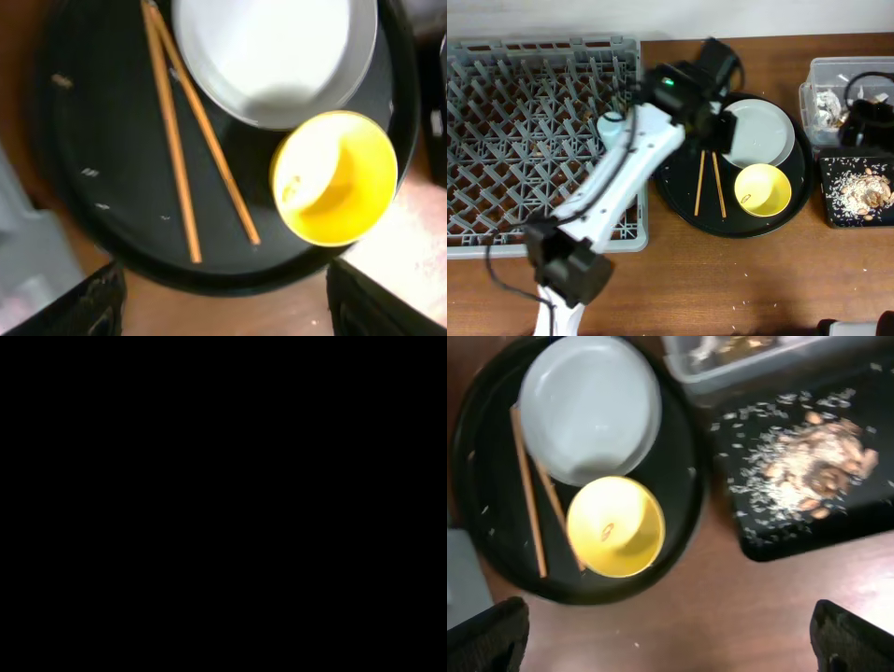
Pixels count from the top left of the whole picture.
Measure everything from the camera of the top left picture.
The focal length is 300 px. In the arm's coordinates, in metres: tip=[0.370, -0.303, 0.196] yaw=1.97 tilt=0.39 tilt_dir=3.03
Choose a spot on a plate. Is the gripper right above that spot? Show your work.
Plate: at (275, 56)
Spot straight below the gripper: (187, 178)
Gap right in the picture ≈ 0.084 m
Gap up in the picture ≈ 0.117 m
Picture right, in the arm's axes = (cos(yaw), sin(yaw)) = (cos(1.97), sin(1.97)) = (-0.389, 0.921)
Picture up, in the arm's axes = (-sin(yaw), cos(yaw)) = (-0.921, -0.389)
Move = gap right × picture right + gap up × picture up = 0.084 × (-0.389, 0.921) + 0.117 × (-0.921, -0.389) = (-0.140, 0.032) m
New position = tip + move = (0.370, -0.303) + (-0.140, 0.032) = (0.230, -0.271) m
Length of the move = √((-0.140)² + 0.032²) = 0.144 m
Lined up (within 0.02 m)? 0.144 ≥ 0.02, so no
